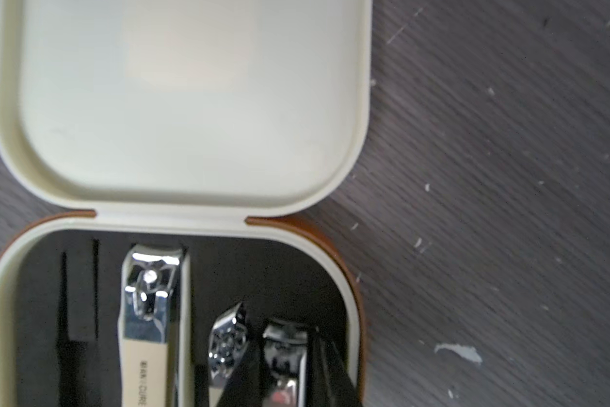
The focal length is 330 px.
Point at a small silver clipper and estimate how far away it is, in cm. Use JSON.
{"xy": [283, 335], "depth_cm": 9.0}
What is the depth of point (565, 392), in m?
0.107
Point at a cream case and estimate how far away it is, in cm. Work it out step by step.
Position in the image: (180, 62)
Edge pixels: (5, 162), (349, 170)
Span in the image = √((349 − 5)² + (170 − 162)²) = 344 px
Physical span ≈ 10.7 cm
Depth = focal length × physical span / span in the image = 330 × 10.7 / 344 = 10.3 cm
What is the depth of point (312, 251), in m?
0.091
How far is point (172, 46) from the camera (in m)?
0.099
